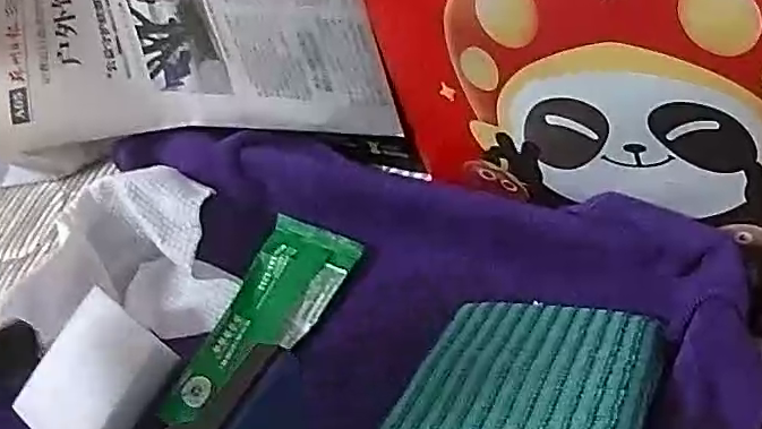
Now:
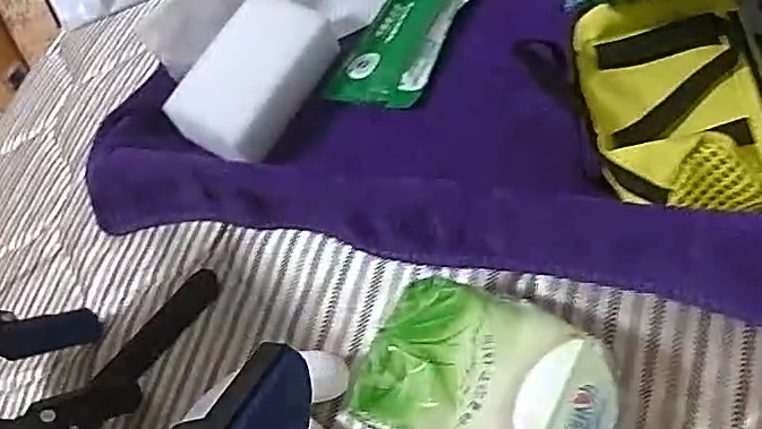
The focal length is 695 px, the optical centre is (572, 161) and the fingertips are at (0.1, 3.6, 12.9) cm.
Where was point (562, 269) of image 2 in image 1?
out of view
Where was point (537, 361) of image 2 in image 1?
out of view
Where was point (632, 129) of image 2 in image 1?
out of view
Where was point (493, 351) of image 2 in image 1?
out of view
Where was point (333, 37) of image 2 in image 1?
[169, 350]
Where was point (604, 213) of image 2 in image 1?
out of view
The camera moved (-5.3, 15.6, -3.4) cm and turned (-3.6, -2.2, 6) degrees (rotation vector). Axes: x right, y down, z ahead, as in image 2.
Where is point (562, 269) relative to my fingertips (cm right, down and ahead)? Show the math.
In image 1: out of view, so can't triangulate
Estimated depth ≈ 24.4 cm
Right of the camera = (x − centre x) × depth ÷ focal length = (562 − 572) × 24.4 ÷ 695 = -0.4 cm
Down from the camera = (y − centre y) × depth ÷ focal length = (269 − 161) × 24.4 ÷ 695 = 3.8 cm
Offset = (right, down, depth) − fingertips = (-0.4, 3.8, 24.4) − (0.1, 3.6, 12.9) = (-0.5, 0.2, 11.5) cm
Between the fingers? no
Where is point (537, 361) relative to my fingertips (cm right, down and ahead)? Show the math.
In image 1: out of view, so can't triangulate
Estimated depth ≈ 21.1 cm
Right of the camera ≈ -1.1 cm
Down from the camera ≈ 6.3 cm
Offset = (right, down, depth) − fingertips = (-1.1, 6.3, 21.1) − (0.1, 3.6, 12.9) = (-1.2, 2.7, 8.2) cm
Between the fingers? no
